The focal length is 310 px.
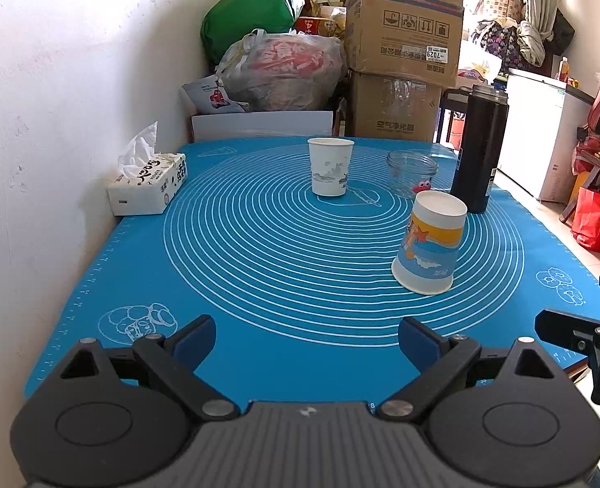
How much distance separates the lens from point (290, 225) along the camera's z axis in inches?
15.04

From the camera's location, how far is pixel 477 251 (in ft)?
1.108

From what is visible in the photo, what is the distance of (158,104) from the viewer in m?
0.534

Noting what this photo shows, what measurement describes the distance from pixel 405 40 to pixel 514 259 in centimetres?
54.9

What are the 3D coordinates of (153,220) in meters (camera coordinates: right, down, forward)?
(-0.205, -0.034, 0.393)

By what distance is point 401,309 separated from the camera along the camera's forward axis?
264 millimetres

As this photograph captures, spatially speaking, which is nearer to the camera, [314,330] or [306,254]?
[314,330]

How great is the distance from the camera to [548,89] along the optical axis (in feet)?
4.147

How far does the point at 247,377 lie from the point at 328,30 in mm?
1173

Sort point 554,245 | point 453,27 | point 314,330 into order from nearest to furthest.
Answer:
point 314,330 → point 554,245 → point 453,27

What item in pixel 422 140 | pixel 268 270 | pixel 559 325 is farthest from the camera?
pixel 422 140

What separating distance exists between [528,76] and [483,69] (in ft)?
4.416

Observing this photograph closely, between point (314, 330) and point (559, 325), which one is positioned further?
point (314, 330)

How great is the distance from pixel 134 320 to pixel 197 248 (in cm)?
12.1

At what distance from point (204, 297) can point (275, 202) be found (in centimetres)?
19.8

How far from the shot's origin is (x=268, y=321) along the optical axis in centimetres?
25.5

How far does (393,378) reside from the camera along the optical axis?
0.674 feet

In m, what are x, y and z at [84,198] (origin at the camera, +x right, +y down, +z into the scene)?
(-0.280, -0.059, 0.321)

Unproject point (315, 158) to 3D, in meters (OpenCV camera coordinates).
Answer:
(0.021, -0.119, 0.417)

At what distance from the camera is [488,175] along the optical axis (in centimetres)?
38.4

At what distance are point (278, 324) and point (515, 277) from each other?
0.911 feet

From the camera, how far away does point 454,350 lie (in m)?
0.082

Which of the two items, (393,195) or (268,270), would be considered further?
(393,195)
